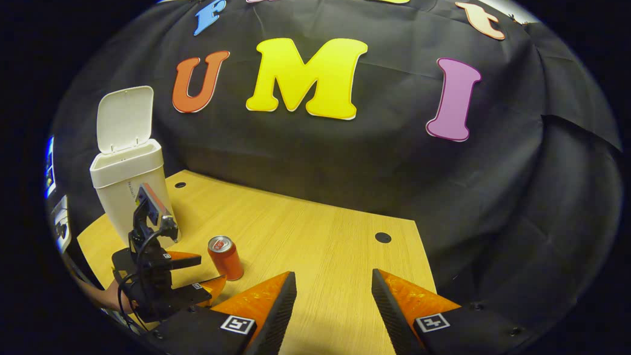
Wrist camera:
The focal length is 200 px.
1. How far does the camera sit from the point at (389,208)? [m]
0.66
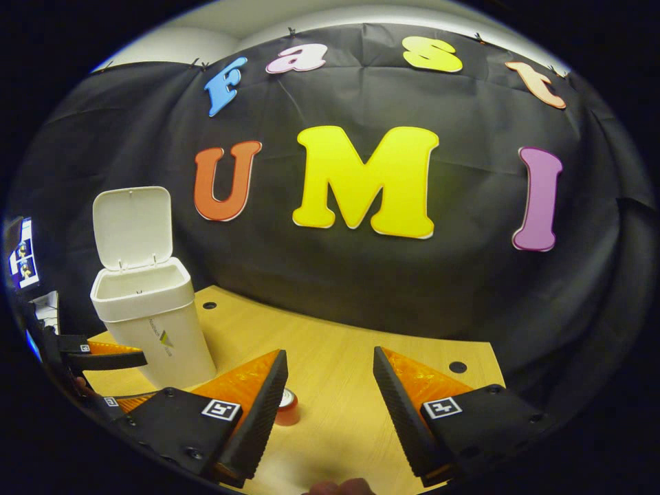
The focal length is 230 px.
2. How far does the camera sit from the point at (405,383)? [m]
0.09
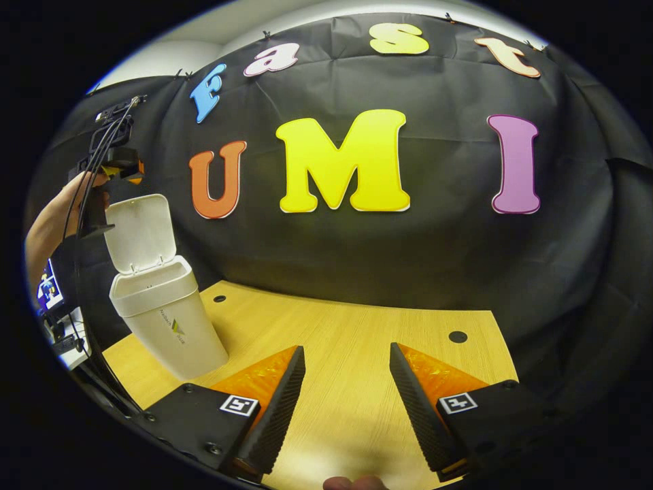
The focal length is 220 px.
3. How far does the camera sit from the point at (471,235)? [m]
0.45
